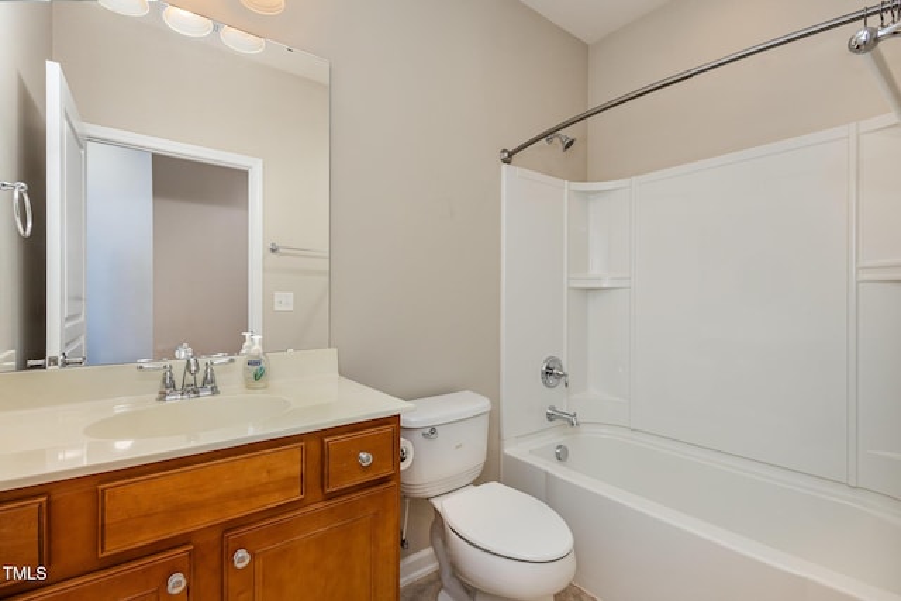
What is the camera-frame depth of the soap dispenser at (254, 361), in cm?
133.8
